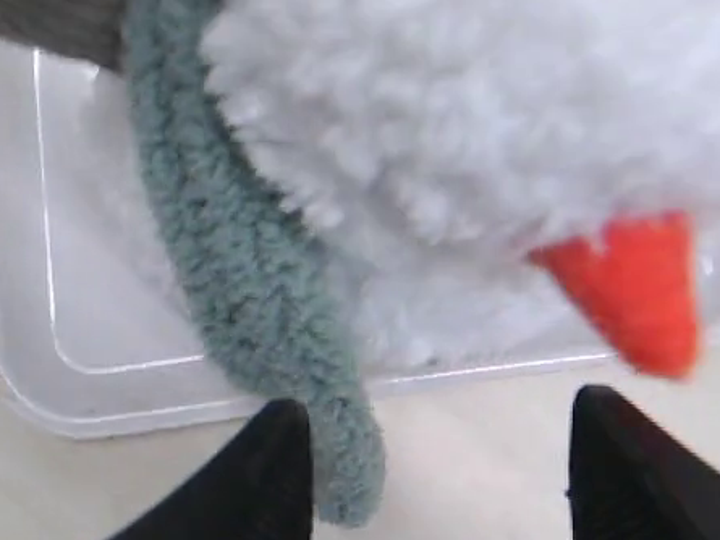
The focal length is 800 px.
Query: What is the depth value of the point at [681, 408]? Report lengths in mm. Roughly is fine. Answer in JSON.
Result: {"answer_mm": 284}
Query: What is the depth value of the point at [444, 476]? Report lengths in mm. Roughly is fine. Answer in JSON.
Result: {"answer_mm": 272}
Query: What is the depth value of the point at [479, 417]? Report lengths in mm. Roughly is fine. Answer in JSON.
Result: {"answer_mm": 275}
Query: What is the depth value of the point at [117, 493]? Report lengths in mm. Roughly is fine. Answer in JSON.
Result: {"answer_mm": 260}
